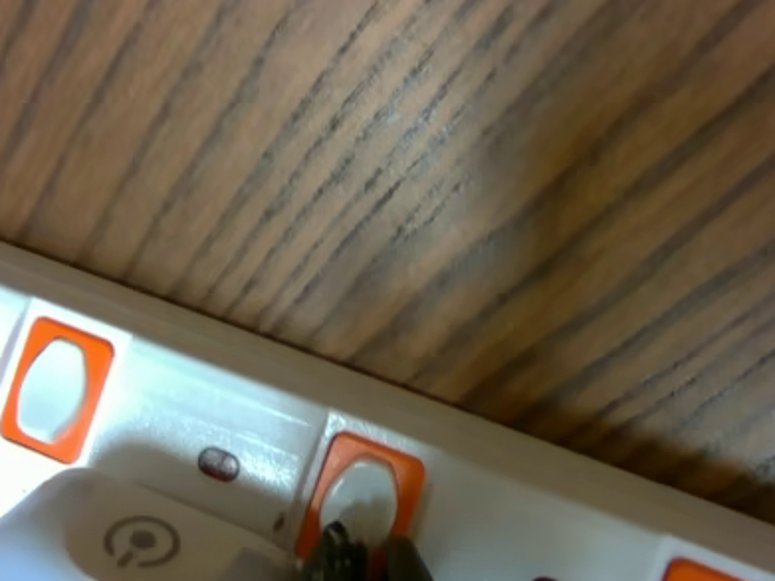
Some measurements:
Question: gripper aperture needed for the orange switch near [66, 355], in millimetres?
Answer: Probably around 15 mm.

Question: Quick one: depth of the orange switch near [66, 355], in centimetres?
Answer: Estimated at 10.5 cm.

